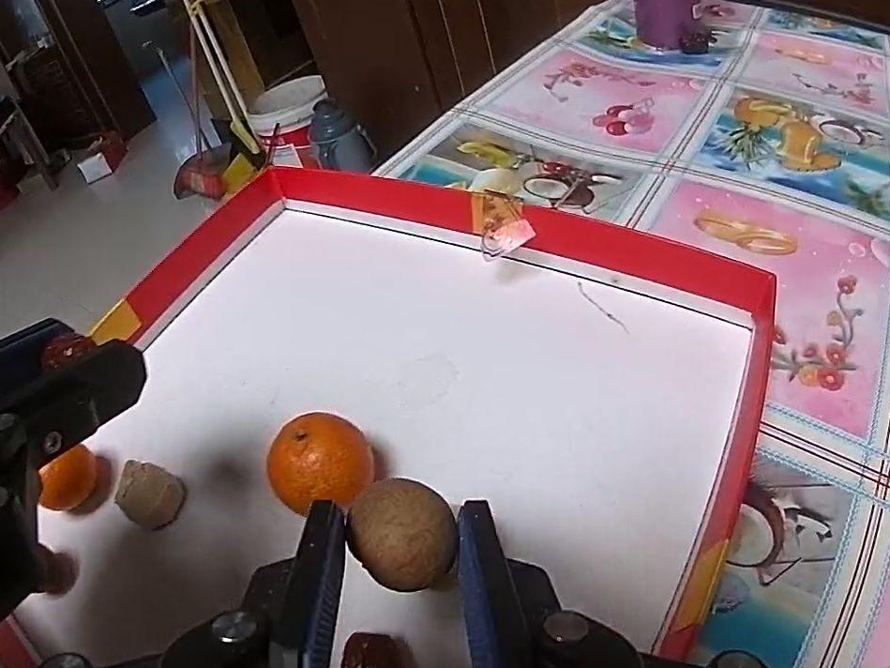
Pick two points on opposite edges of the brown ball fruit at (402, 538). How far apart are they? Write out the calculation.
Physical span ≈ 2.4 cm
Endpoints: (402, 478), (402, 592)
Span in the image = 592 − 478 = 114 px
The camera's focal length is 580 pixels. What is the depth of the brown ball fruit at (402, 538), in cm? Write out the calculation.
Depth = focal length × physical span ÷ span in the image = 580 × 2.4 ÷ 114 = 12.2 cm
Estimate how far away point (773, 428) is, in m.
0.171
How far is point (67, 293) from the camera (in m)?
1.948
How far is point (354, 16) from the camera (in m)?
1.337
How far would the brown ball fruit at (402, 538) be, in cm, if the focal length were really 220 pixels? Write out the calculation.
Depth = focal length × physical span ÷ span in the image = 220 × 2.4 ÷ 114 = 4.6 cm
